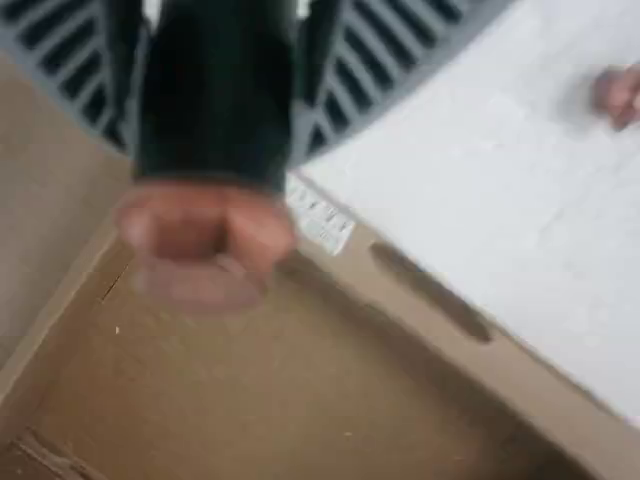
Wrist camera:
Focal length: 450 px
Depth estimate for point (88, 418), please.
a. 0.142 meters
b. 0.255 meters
b
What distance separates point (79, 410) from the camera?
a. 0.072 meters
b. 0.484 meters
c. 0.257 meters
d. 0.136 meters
c
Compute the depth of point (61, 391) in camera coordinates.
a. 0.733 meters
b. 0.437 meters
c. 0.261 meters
c
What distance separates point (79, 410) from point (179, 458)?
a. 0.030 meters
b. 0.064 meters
b
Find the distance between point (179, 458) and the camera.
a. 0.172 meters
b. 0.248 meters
b
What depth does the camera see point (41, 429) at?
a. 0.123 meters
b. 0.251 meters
b
